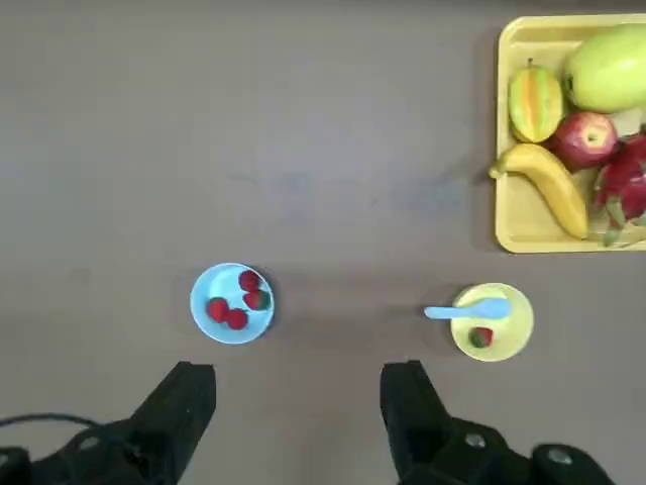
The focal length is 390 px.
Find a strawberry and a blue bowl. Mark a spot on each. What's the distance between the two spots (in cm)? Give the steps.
Strawberry: pixel (256, 300), depth ≈ 57.5 cm
Blue bowl: pixel (218, 282), depth ≈ 58.9 cm
Difference in the image plane ≈ 6.6 cm
Depth difference = 58.9 − 57.5 = 1.4 cm
Distance = √(difference in the image plane² + depth difference²) = √(6.6² + 1.4²) = 6.7 cm
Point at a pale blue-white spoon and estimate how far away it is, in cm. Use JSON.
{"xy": [492, 308], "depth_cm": 58.6}
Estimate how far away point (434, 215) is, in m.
0.597
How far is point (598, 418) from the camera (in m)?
0.632
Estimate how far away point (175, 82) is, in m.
0.576
